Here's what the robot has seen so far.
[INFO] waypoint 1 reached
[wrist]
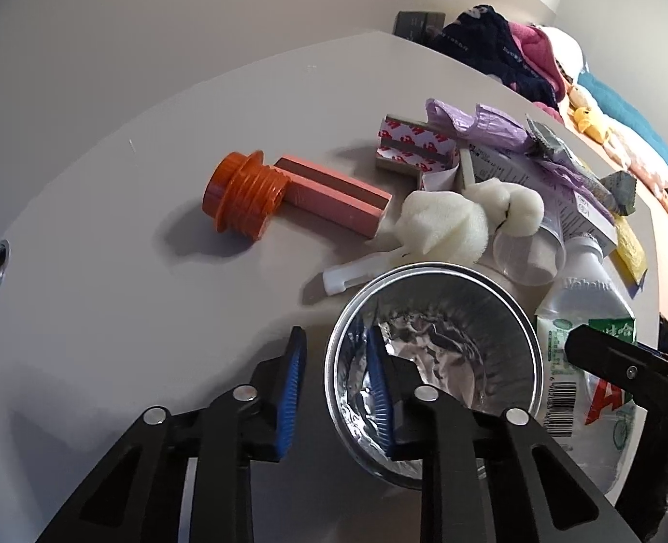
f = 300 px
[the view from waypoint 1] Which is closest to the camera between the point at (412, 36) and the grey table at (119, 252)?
grey table at (119, 252)
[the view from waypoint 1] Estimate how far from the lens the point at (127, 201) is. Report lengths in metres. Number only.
0.161
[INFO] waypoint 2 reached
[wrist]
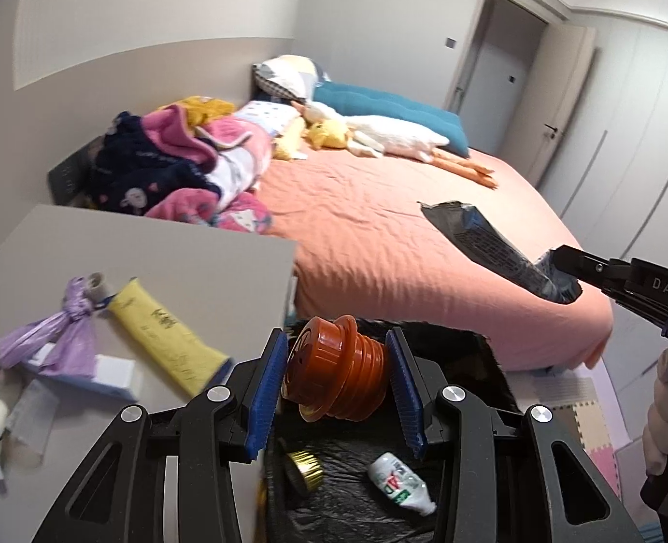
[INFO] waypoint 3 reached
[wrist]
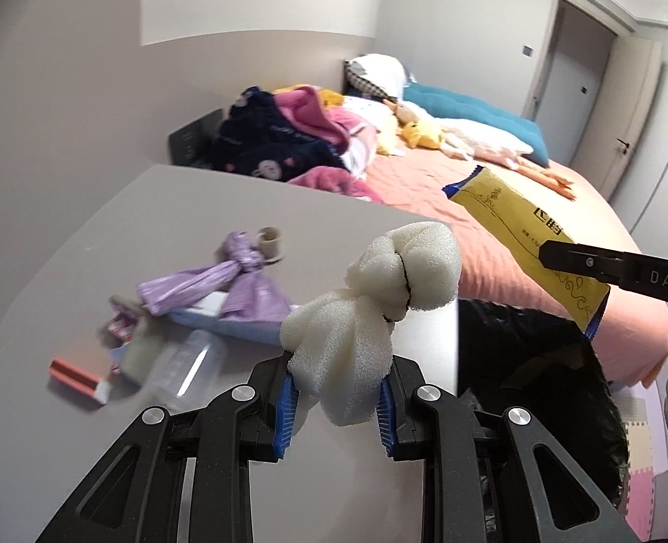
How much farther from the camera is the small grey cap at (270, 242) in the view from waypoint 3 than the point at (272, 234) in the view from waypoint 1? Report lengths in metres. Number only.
0.132
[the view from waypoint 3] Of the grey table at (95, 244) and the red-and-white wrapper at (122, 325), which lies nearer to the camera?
red-and-white wrapper
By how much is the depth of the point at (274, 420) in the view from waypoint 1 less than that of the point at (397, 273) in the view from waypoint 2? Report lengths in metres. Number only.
0.756
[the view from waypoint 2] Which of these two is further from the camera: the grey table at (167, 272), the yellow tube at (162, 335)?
grey table
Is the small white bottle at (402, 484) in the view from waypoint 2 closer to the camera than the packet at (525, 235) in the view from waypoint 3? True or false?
false
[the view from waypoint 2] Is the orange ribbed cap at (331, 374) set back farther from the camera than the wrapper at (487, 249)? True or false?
false
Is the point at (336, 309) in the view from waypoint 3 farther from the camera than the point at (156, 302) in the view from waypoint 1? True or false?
false
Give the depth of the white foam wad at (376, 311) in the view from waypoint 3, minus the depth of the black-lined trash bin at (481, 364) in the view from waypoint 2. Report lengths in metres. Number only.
-0.316
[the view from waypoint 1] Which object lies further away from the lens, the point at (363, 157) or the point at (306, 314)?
point at (363, 157)
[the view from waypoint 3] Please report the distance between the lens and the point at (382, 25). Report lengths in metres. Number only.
1.972
